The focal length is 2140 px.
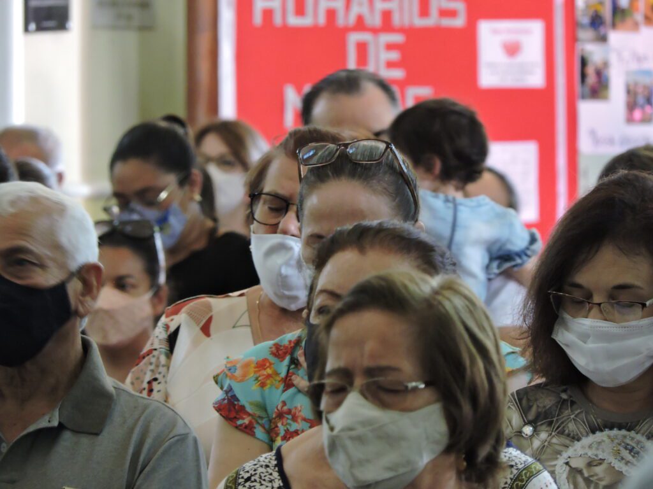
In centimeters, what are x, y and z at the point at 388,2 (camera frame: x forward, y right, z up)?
(1254, 36, 142)

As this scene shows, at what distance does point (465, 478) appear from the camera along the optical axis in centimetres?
377

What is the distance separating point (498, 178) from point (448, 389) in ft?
20.5

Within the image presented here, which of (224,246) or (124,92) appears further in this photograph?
(124,92)

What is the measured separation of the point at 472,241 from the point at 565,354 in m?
1.76

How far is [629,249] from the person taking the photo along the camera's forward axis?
17.1 ft

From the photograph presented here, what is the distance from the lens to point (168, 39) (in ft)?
46.2

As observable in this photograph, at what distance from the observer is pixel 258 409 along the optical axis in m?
4.77

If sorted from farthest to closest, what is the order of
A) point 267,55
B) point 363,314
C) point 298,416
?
point 267,55, point 298,416, point 363,314

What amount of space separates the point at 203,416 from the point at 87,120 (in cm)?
812

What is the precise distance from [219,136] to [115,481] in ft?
20.6

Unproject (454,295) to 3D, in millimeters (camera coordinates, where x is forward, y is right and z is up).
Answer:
(3662, 219, -87)

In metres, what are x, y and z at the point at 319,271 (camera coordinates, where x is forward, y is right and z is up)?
(4.29, -0.01, -0.05)

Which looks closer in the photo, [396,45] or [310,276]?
[310,276]

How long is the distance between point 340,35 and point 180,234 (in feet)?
13.1

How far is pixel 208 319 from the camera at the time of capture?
5.86m

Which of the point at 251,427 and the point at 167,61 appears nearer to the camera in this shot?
the point at 251,427

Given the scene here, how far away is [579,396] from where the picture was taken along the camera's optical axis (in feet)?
17.6

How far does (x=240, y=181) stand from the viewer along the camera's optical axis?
10.1m

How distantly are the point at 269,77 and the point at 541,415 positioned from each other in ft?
24.0

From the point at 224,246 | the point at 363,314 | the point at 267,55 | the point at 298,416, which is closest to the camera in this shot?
the point at 363,314

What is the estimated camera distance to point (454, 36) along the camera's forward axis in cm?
1255

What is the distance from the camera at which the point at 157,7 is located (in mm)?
14031
